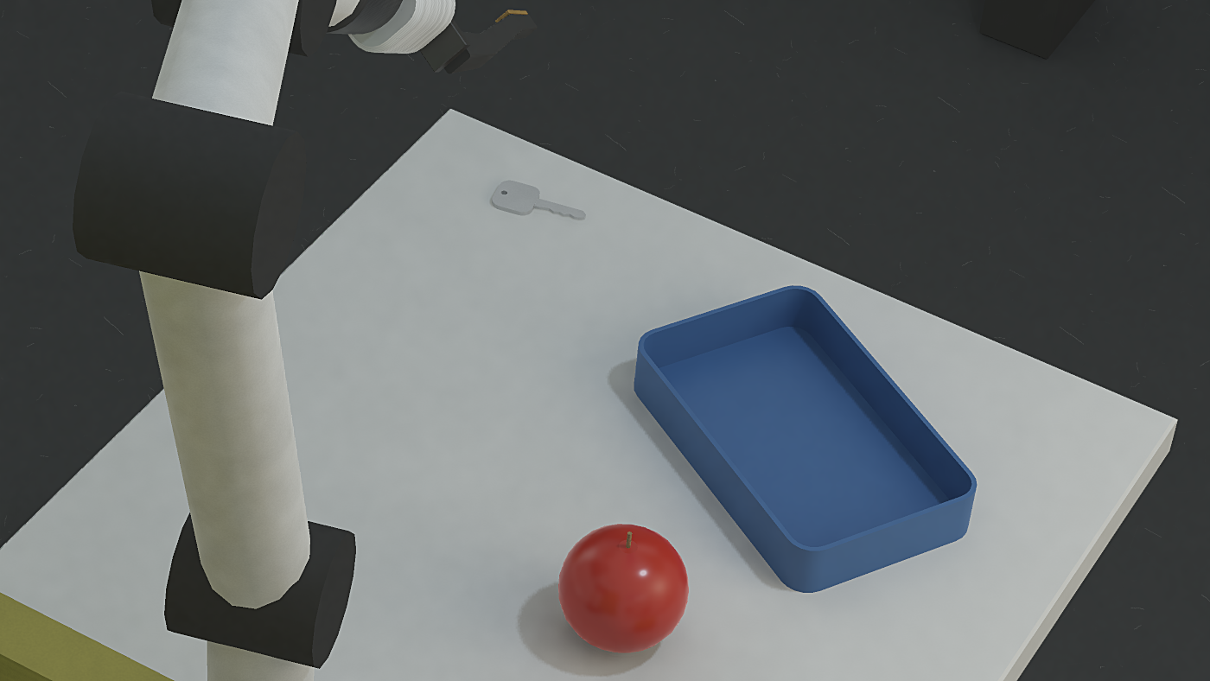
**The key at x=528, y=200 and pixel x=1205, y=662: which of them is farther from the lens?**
pixel x=1205, y=662

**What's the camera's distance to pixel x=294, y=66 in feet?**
10.4

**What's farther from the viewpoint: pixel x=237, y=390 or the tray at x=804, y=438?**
tray at x=804, y=438

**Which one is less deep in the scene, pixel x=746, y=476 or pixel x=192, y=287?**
pixel x=192, y=287

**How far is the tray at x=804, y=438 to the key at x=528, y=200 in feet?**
0.8

